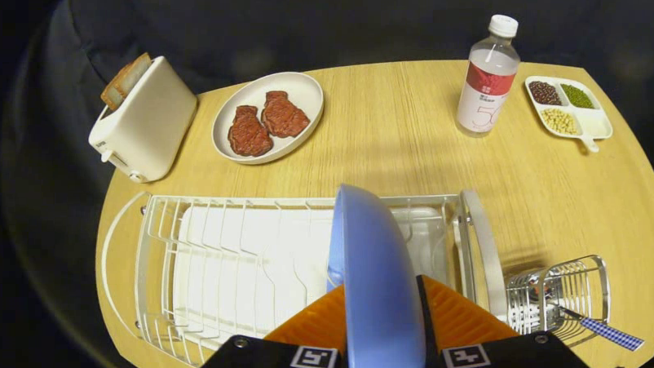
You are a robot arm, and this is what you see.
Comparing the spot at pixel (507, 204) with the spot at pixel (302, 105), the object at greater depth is the spot at pixel (302, 105).
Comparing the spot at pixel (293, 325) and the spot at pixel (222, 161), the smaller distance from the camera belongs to the spot at pixel (293, 325).
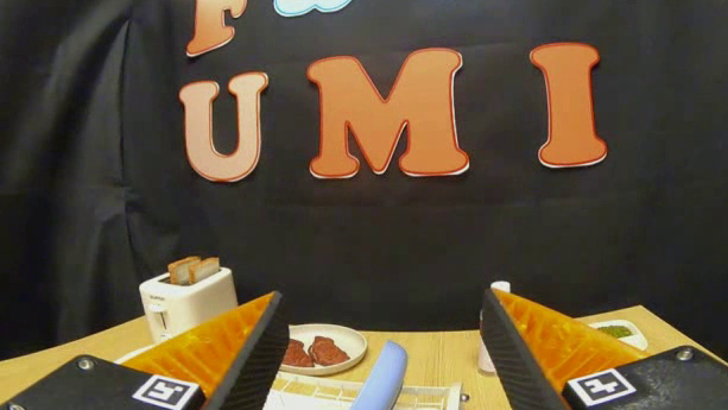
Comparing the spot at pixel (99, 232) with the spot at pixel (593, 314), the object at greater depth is the spot at pixel (99, 232).
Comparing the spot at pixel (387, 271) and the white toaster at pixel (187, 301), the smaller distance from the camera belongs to the white toaster at pixel (187, 301).
